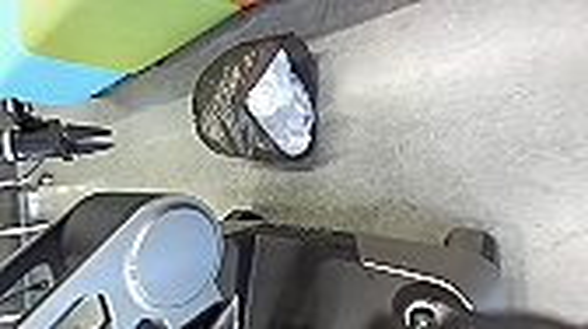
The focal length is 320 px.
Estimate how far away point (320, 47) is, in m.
0.818
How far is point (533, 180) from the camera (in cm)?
56.7
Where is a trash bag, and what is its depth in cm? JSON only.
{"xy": [253, 103], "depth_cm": 66.5}
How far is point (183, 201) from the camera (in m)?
0.361
